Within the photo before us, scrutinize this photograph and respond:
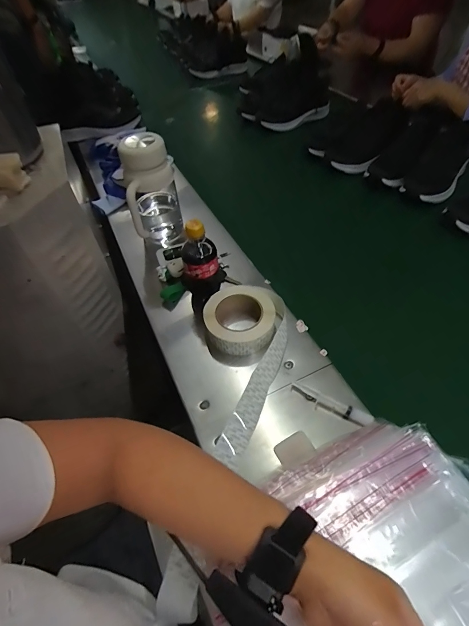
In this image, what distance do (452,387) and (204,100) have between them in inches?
56.30

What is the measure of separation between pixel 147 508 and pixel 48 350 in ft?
1.713

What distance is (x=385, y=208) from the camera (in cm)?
84.1

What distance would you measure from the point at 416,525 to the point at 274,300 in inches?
13.76

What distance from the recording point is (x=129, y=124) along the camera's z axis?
1.069 metres

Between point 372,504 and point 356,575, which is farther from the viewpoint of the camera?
point 372,504

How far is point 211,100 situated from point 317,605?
1.705 metres

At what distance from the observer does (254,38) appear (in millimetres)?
1766

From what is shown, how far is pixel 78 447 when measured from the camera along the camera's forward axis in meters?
0.274

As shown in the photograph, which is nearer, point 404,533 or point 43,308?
point 404,533

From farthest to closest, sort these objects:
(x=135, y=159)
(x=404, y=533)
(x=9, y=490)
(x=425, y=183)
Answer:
(x=425, y=183) → (x=135, y=159) → (x=404, y=533) → (x=9, y=490)

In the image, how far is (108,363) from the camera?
0.860 metres

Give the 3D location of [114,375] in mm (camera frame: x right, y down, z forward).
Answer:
(-334, 174, 892)

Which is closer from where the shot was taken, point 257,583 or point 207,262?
point 257,583

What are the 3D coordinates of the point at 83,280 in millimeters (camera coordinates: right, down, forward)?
(-320, -70, 679)

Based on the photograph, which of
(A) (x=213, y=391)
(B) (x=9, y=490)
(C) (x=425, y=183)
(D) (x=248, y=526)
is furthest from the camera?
(C) (x=425, y=183)

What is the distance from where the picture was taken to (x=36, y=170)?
617 millimetres

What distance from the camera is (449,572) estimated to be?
0.999 feet

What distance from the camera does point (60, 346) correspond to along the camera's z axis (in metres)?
0.703

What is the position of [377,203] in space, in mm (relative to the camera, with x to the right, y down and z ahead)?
(379, -290, 849)

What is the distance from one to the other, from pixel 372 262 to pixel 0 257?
0.835 meters

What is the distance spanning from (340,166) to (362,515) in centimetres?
84.4

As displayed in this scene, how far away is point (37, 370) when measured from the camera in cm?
69.2
